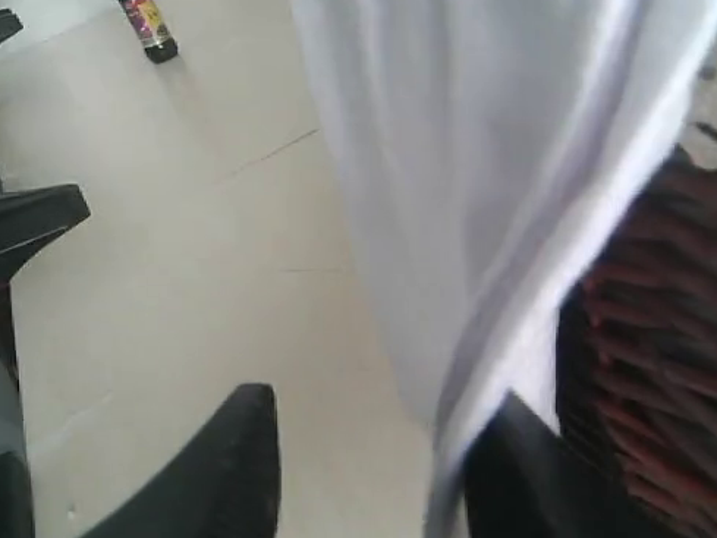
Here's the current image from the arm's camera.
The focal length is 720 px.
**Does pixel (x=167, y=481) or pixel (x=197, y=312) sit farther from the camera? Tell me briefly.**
Pixel (x=197, y=312), I'd say.

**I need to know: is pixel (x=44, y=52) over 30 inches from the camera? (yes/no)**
yes

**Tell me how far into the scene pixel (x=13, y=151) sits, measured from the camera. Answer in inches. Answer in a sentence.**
That's 48.7 inches.

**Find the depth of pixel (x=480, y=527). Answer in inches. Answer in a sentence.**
I'd say 4.3 inches.

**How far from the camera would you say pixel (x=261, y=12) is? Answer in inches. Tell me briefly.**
Looks like 55.9 inches.

